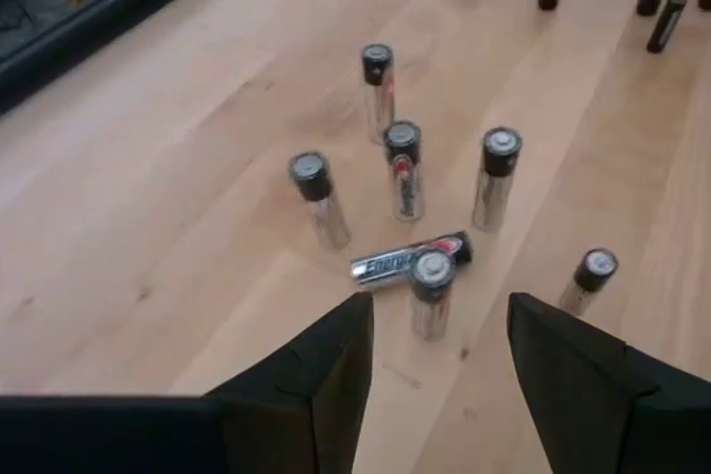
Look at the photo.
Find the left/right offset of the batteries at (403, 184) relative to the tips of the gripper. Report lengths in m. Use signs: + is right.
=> -0.011
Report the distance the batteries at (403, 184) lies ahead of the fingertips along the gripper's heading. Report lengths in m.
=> 0.077
